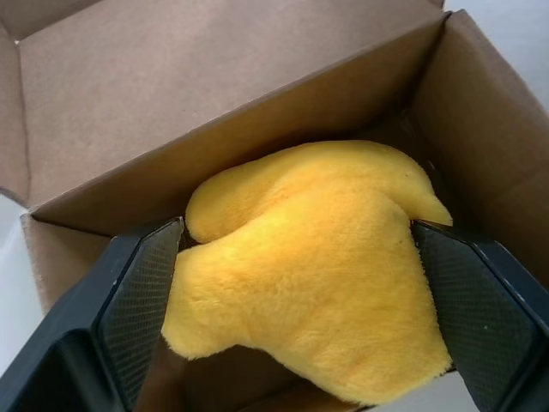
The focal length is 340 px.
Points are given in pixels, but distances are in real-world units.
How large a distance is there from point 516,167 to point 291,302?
0.073 meters

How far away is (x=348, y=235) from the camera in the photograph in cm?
8.6

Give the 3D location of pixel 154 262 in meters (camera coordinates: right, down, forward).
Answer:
(-0.027, 0.012, 0.077)

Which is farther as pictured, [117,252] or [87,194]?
[87,194]

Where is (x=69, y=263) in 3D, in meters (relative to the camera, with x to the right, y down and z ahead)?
(-0.063, 0.017, 0.103)

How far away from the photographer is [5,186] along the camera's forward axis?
0.096m

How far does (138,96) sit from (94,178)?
3.3 centimetres

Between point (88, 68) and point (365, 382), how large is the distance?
145 millimetres

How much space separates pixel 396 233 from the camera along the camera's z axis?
0.291 feet

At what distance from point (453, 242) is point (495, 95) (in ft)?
0.142

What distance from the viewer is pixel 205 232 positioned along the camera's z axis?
0.114 metres

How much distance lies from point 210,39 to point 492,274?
11.1cm

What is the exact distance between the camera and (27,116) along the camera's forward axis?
0.408 ft

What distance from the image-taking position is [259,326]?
0.087m

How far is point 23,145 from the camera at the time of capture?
114mm

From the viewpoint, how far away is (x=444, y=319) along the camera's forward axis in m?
0.078

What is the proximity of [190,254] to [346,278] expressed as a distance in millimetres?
43

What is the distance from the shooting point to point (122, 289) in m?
0.062

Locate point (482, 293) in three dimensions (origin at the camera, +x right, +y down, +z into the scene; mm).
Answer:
(43, 18, 69)
